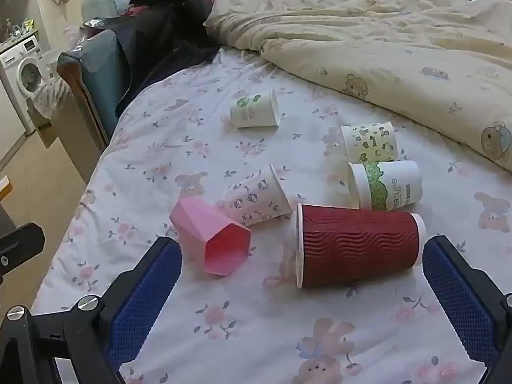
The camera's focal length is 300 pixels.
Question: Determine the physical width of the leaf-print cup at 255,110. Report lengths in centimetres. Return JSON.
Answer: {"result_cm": 5.8}

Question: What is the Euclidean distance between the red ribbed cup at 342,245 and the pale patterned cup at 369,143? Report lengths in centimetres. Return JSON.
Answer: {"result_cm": 17.2}

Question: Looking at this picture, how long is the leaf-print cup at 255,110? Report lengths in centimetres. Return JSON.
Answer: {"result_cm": 8.8}

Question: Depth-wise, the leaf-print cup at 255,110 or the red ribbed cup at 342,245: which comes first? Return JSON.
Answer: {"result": "red ribbed cup"}

